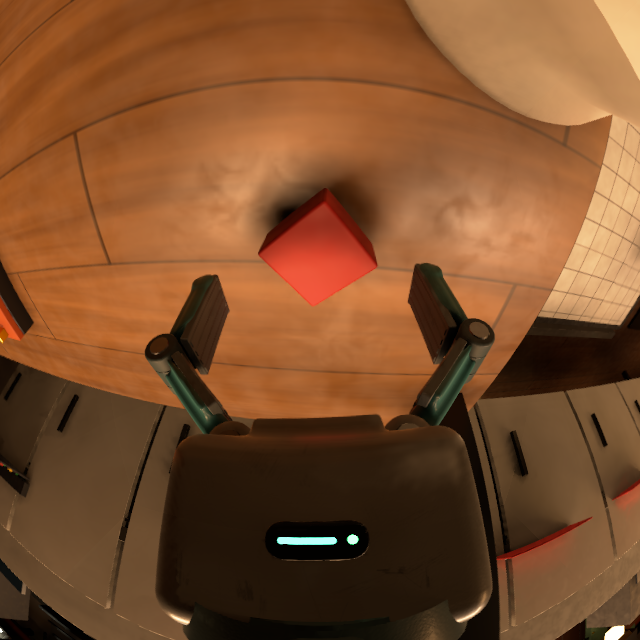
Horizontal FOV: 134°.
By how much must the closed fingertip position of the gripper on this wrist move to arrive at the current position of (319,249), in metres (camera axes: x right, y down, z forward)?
(0.001, -0.021, 0.010)

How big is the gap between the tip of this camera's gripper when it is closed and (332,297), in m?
0.070

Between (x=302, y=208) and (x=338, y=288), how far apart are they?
0.170 ft

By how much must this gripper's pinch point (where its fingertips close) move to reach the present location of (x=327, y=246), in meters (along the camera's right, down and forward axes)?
(0.006, -0.023, 0.008)

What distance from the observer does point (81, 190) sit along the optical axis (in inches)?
5.48

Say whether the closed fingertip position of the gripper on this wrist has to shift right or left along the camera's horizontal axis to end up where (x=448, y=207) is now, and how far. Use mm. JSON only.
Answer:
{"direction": "right", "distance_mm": 84}

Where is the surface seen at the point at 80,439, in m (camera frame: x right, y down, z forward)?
(-0.882, 0.440, 0.660)

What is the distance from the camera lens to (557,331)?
1232mm

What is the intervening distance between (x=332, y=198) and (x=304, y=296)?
0.201 ft

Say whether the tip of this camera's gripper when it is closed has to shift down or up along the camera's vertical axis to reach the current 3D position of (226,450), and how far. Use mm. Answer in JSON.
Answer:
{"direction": "down", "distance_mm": 45}

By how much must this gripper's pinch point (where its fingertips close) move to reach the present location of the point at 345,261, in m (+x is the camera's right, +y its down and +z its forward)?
(0.016, -0.016, 0.014)

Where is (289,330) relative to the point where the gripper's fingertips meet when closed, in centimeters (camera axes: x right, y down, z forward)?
(-2.4, 2.6, 9.4)

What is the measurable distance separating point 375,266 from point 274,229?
65mm

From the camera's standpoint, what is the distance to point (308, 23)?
3.20 inches

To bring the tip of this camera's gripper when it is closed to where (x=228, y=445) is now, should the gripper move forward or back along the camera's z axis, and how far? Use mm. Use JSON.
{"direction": "back", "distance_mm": 82}

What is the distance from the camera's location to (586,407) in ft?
2.633

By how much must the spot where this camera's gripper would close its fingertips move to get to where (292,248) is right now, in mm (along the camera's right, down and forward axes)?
(-13, -22, 10)

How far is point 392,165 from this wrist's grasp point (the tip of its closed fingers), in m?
0.085

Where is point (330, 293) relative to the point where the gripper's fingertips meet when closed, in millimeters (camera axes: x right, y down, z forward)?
(8, 1, 30)

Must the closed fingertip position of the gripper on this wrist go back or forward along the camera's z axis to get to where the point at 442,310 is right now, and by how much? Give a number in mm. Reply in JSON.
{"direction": "back", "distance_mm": 35}
